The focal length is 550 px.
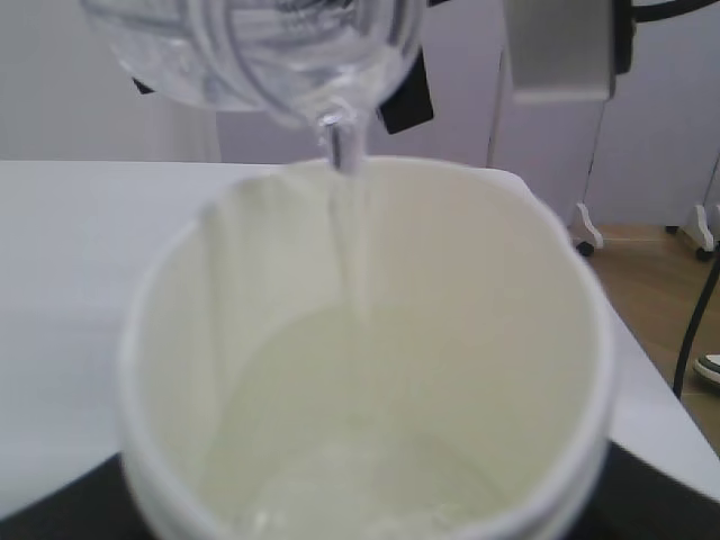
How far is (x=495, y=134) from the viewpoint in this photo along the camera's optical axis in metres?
1.66

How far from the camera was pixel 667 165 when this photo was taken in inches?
70.47

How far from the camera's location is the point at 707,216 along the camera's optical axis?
1.88 meters

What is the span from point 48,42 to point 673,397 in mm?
817

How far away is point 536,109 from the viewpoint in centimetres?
164.5

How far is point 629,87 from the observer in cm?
165.1

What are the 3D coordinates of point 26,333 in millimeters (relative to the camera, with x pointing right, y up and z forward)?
(-163, -40, 274)

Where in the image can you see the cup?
[473, 336]

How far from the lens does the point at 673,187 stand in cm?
182.9

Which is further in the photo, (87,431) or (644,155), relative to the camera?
(644,155)

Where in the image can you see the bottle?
(253,45)

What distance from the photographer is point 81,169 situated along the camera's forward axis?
0.48 m

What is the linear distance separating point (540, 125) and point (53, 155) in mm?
1339

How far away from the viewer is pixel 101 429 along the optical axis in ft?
0.72

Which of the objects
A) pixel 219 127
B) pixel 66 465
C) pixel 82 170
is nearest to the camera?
pixel 66 465

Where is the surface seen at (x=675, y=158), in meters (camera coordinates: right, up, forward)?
(1.004, 0.298, 1.778)

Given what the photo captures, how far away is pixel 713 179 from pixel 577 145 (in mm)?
503

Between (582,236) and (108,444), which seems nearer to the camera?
(108,444)

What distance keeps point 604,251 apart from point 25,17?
169.3 centimetres
